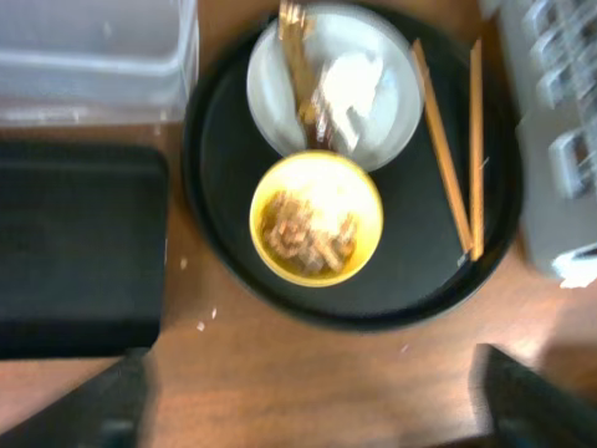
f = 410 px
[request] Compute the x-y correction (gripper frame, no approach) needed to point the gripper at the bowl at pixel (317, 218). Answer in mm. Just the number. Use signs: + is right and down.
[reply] [-1, 98]
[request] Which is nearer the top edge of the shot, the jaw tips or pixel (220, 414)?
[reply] the jaw tips
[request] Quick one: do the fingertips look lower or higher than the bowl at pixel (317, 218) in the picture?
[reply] lower
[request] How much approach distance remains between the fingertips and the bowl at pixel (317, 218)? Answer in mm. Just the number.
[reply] 291
